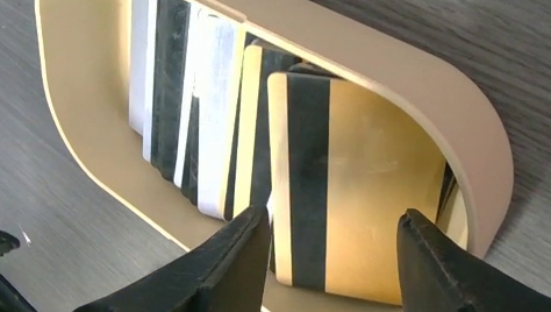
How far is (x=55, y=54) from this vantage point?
222 mm

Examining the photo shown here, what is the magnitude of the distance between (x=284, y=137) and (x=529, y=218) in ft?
0.266

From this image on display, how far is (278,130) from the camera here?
0.157 m

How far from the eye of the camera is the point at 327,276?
0.576ft

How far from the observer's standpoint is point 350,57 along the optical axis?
0.130m

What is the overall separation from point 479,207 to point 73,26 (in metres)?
0.182

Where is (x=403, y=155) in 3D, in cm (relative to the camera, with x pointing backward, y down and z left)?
(-14.4, 0.0, -3.8)

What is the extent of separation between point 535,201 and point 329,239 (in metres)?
0.067

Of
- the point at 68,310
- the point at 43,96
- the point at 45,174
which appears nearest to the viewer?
the point at 43,96

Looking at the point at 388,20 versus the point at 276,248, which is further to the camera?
the point at 276,248

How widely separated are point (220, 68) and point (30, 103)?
0.221 meters

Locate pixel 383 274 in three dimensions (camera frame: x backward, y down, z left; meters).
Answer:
(-0.166, 0.040, -0.037)

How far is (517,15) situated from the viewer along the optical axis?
0.430ft

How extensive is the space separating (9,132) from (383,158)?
1.074ft

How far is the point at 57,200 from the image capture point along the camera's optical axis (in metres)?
0.379

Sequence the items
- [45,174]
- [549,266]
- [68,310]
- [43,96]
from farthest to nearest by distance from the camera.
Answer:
[68,310], [45,174], [43,96], [549,266]

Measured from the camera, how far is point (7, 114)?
14.88 inches

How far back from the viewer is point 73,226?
0.378 m

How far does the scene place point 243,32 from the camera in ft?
0.537

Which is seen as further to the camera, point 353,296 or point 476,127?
point 353,296

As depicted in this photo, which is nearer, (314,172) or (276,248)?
(314,172)

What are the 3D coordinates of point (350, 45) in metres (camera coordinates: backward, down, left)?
(-0.136, -0.030, -0.021)
